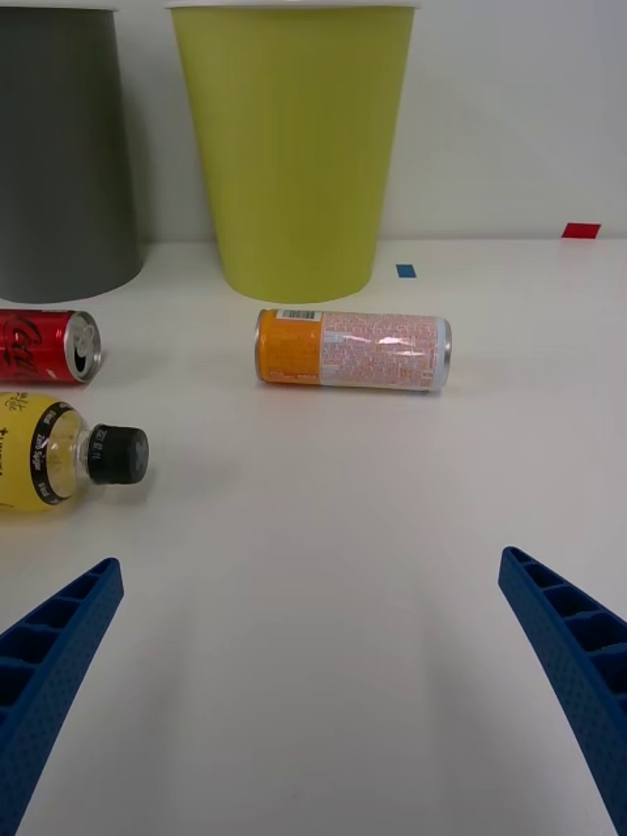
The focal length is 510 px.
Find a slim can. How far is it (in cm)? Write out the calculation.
Location: (354, 350)
Edge pixels: (255, 345), (449, 355)
Span in pixels = sqrt((449 - 255)^2 + (355 - 345)^2) = 194 px
Physical span ≈ 13.1 cm
Distance from the camera = focal length * physical span / span in pixels = 510 * 13.1 / 194 = 34.4 cm
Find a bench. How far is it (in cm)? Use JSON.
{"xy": [393, 549], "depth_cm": 26.4}
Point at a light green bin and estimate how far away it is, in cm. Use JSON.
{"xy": [294, 145], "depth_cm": 39.9}
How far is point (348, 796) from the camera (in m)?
0.179
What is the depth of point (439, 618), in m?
0.233
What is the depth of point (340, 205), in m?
0.441
